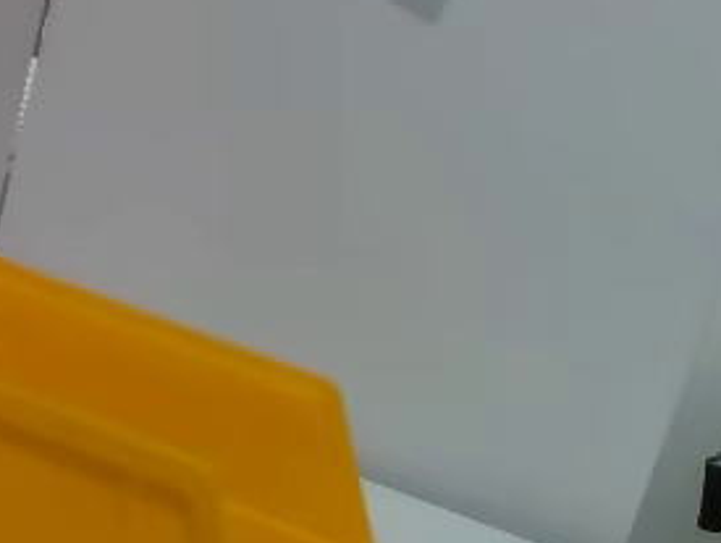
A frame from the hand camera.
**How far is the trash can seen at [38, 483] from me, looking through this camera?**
508 millimetres.

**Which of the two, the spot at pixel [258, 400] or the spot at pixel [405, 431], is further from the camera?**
The spot at pixel [405, 431].

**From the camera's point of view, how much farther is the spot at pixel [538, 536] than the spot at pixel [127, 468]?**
414 millimetres.

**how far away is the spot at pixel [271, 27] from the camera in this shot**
901 millimetres.

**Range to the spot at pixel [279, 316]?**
924 millimetres.

